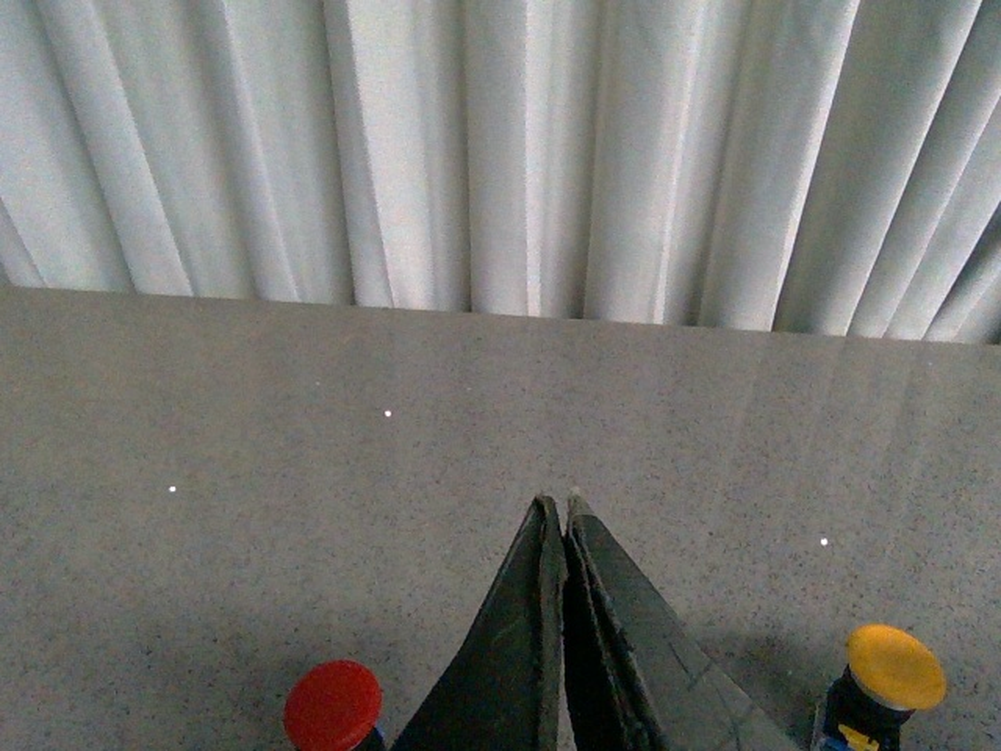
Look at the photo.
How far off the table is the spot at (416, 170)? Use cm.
17 centimetres
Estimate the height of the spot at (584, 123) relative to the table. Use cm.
21 centimetres
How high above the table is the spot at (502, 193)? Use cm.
15 centimetres
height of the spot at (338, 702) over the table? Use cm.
7 centimetres
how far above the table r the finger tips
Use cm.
24 centimetres
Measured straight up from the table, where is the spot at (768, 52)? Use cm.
28 centimetres
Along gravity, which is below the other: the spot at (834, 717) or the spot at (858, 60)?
the spot at (834, 717)
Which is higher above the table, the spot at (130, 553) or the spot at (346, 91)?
the spot at (346, 91)
